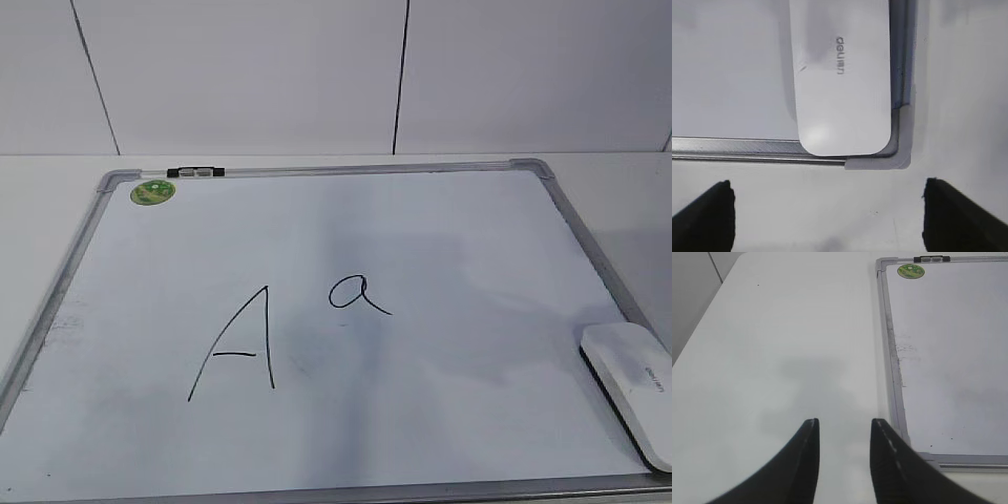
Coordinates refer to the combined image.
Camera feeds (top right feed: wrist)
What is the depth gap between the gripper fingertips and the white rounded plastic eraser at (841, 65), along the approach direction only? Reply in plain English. Projected onto the approach axis, the distance from the fingertips to the white rounded plastic eraser at (841, 65) comes to 5.2 inches.
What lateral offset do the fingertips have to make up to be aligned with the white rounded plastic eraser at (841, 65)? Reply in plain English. Centering the tool tip on the white rounded plastic eraser at (841, 65) calls for a sideways translation of 0.5 inches right.
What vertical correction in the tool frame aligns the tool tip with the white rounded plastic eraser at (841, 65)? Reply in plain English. The up/down offset of the white rounded plastic eraser at (841, 65) from the tool axis, in the gripper frame, is 0.8 inches up.
